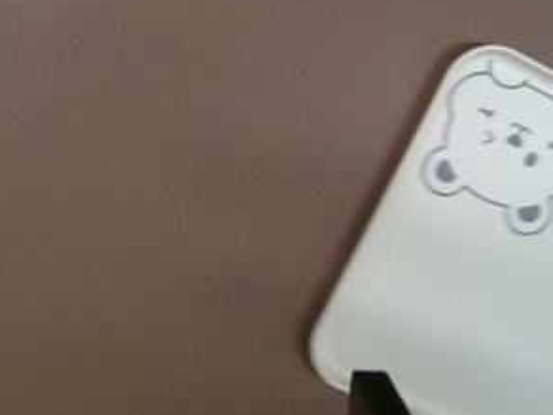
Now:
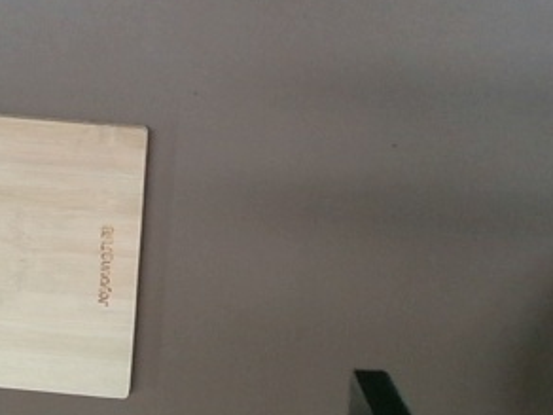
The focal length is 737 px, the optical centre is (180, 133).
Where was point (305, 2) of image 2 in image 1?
[22, 75]
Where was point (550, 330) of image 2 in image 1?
out of view
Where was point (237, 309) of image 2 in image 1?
out of view
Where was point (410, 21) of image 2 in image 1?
[134, 130]
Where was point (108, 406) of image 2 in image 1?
out of view
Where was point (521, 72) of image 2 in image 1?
[244, 222]
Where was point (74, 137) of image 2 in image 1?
out of view
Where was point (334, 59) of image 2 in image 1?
[38, 148]
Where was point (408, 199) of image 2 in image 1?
[84, 331]
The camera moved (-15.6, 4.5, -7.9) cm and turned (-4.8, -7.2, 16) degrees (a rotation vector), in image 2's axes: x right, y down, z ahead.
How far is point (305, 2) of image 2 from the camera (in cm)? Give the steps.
In image 1: (22, 75)
Lens distortion: small
With the camera's turn undone = (22, 75) rotated by (4.8, 7.2, -16) degrees = (97, 48)
Shift in x = 97 - 305 = -208 px
Pixels from centre = 97 - 180 = -83 px
Depth = (focal length * move right - pixels from centre * move ahead) / shift = (737 * (-15.6) - (-83) * (-7.9)) / (-208) = (-11497.2 - 655.7) / (-208) = -12152.9 / (-208) = 58.4 cm
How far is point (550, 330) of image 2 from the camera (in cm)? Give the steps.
In image 1: out of view, so can't triangulate
Depth ≈ 62.3 cm
